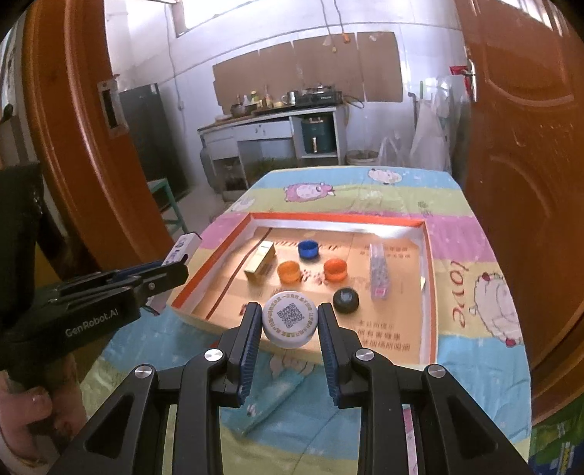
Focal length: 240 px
the depth at the pastel cartoon cloth seen at (470, 230)? Report lengths in meters. Answer: 0.328 m.
Can you measure the pastel cartoon cloth seen at (470, 230) to the surface at (99, 237)? Report lengths in meters. Answer: ~0.597 m
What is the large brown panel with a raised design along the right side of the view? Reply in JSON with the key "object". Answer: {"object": "door"}
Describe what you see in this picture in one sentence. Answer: Your black gripper is above a table with a pastel cartoon cloth and a shallow, red-edged box holding small orange, blue and black items, with a kitchen counter in the background.
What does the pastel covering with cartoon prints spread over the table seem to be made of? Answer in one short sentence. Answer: It seems to be made of fabric.
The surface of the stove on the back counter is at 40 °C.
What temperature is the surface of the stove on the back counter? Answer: 40 °C
